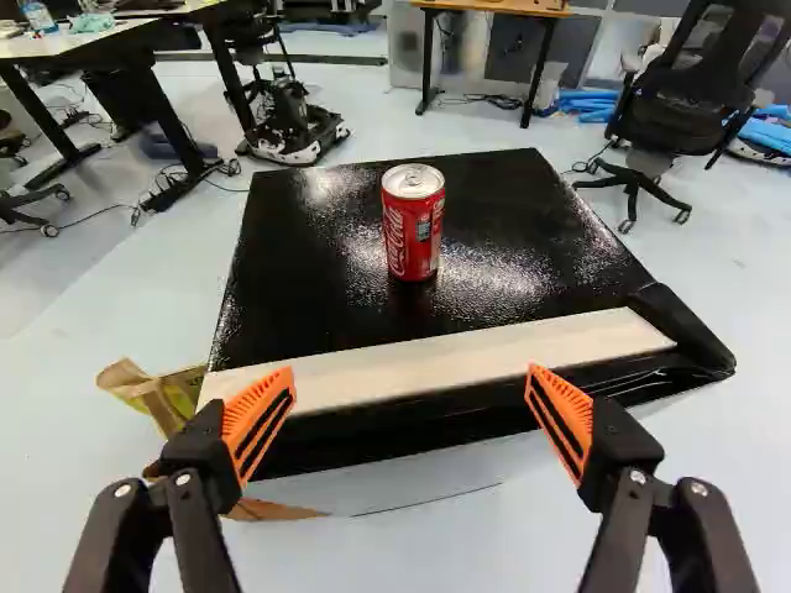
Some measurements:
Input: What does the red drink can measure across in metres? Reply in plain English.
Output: I'd estimate 0.055 meters.
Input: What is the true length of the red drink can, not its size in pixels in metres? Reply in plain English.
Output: Roughly 0.114 meters at its longest.
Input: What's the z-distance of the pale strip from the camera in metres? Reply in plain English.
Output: 0.269 meters from the camera.
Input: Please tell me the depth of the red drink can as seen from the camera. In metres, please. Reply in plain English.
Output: Approximately 0.262 meters.
